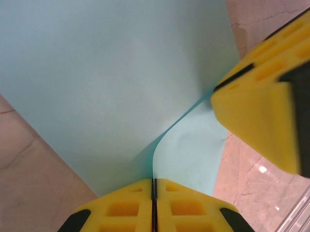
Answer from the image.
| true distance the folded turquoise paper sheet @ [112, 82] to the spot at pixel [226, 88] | 47 mm |
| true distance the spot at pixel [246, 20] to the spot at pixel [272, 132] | 68 mm |
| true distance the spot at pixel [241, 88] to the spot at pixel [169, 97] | 30 mm |
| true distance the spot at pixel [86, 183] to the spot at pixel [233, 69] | 85 mm |
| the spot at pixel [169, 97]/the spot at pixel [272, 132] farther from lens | the spot at pixel [169, 97] |
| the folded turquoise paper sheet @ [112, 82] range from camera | 73 mm |
